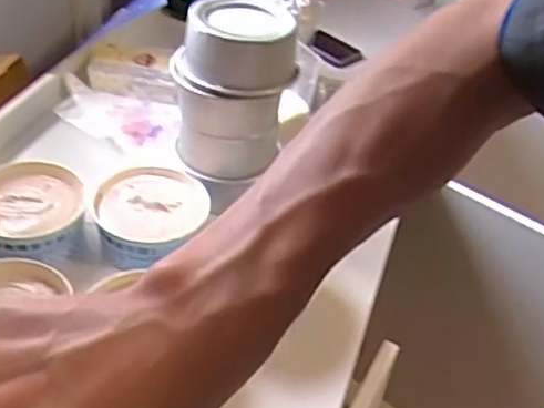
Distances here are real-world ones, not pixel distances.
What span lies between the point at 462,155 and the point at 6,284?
2.002 feet

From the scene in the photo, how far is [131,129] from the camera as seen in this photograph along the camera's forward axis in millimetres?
1098

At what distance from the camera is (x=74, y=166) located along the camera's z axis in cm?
111.6

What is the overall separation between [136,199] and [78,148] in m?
0.239

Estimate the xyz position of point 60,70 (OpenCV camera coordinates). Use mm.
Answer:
(-376, -237, 1170)

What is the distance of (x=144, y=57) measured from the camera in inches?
47.40

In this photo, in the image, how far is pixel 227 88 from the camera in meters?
0.855

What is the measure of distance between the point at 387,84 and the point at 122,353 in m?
0.178

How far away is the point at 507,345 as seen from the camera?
152.0 cm

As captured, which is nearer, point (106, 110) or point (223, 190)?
point (223, 190)

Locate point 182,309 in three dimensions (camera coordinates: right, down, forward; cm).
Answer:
(-3.6, 4.2, 26.8)

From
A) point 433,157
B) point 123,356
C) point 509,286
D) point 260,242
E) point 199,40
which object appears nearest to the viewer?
point 123,356

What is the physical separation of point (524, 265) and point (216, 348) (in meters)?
1.299

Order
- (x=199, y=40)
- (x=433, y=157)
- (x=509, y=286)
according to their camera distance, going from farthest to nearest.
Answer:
(x=509, y=286)
(x=199, y=40)
(x=433, y=157)

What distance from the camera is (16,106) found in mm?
1088

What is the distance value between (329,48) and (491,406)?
2.808 ft

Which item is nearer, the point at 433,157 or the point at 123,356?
the point at 123,356

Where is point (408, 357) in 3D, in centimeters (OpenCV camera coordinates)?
(28.1, 31.8, 143.8)

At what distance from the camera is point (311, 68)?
1.080 metres

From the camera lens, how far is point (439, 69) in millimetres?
337

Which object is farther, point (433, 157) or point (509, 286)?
point (509, 286)

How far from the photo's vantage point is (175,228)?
88.7 centimetres

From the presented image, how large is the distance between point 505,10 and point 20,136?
0.958m
